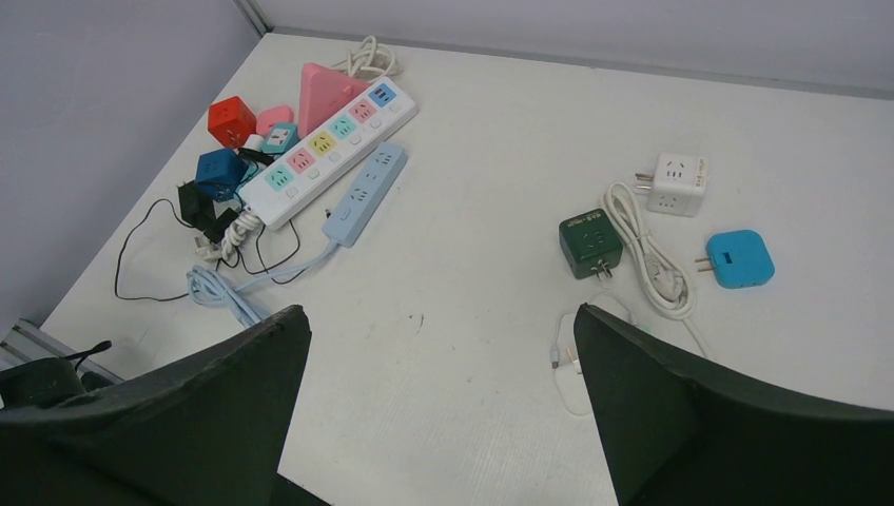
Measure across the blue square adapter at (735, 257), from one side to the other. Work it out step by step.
Actual size ≈ 6.6 cm
Edge pixels: (732, 231), (740, 287)
Apparent size = √((740 − 732)² + (287 − 231)²) = 57 px
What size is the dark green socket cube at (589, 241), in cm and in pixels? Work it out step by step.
Actual size ≈ 7.1 cm
Edge pixels: (578, 215), (603, 271)
Apparent size = √((603 − 578)² + (271 − 215)²) = 61 px
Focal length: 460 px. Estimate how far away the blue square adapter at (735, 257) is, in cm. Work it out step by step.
Distance = focal length × actual size / apparent size = 460 × 6.6 / 57 = 53.3 cm
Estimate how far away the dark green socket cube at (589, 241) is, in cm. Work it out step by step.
Distance = focal length × actual size / apparent size = 460 × 7.1 / 61 = 53.5 cm
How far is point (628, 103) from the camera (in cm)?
65.2
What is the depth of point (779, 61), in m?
0.587
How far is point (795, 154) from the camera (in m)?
0.560
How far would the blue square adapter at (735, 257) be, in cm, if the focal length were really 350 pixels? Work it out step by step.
Distance = focal length × actual size / apparent size = 350 × 6.6 / 57 = 40.5 cm
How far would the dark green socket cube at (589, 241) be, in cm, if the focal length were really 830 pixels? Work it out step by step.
Distance = focal length × actual size / apparent size = 830 × 7.1 / 61 = 96.6 cm
